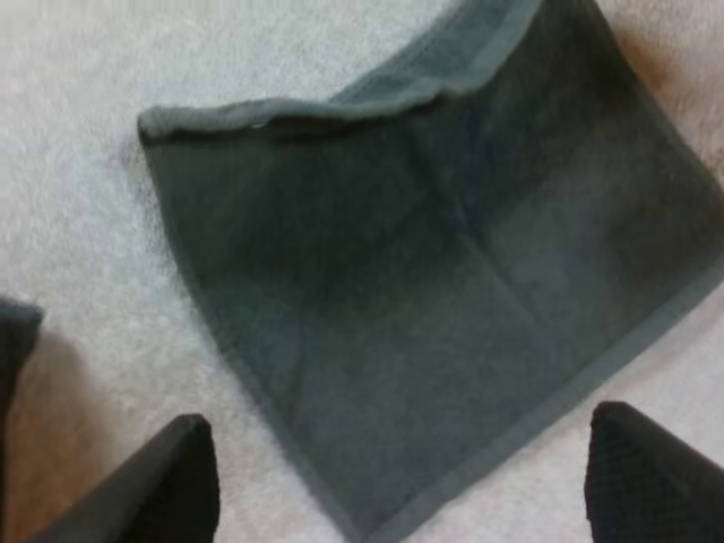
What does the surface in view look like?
It's a pale, speckled surface that looks a bit like carpet.
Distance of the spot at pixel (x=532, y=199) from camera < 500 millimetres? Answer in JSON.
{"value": true}
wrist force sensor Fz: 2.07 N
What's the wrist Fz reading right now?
The wrist Fz reading is 2.07 N.
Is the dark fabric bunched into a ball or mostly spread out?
mostly spread out, one edge curled
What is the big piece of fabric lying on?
a light, speckled surface
